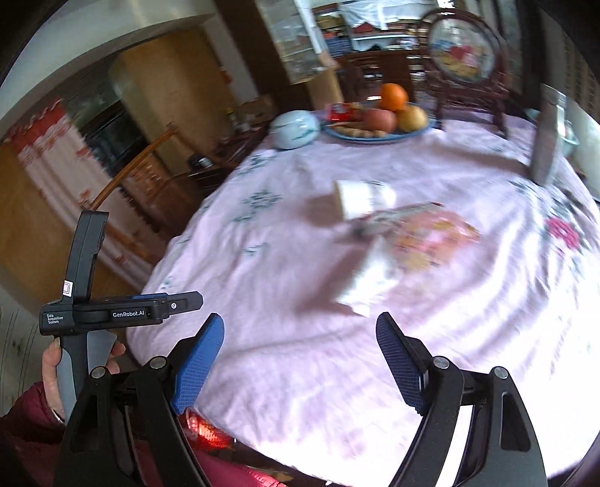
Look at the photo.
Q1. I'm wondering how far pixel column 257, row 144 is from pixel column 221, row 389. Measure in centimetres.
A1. 207.4 centimetres

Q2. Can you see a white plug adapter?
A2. Nope

